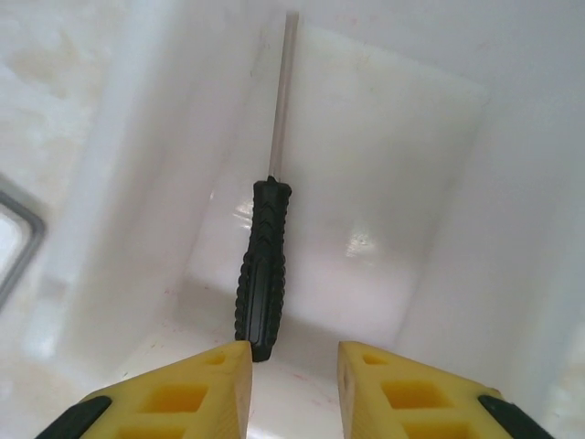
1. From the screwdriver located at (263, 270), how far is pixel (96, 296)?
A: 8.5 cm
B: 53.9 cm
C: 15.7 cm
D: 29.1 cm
A: 8.5 cm
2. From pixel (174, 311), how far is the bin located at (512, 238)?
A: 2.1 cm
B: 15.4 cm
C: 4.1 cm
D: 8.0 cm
B: 15.4 cm
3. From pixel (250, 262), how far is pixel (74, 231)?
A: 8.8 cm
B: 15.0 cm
A: 8.8 cm
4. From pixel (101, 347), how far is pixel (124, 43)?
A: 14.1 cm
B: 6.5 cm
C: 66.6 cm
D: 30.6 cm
A: 14.1 cm
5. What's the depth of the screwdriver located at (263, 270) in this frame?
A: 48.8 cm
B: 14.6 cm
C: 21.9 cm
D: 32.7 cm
B: 14.6 cm
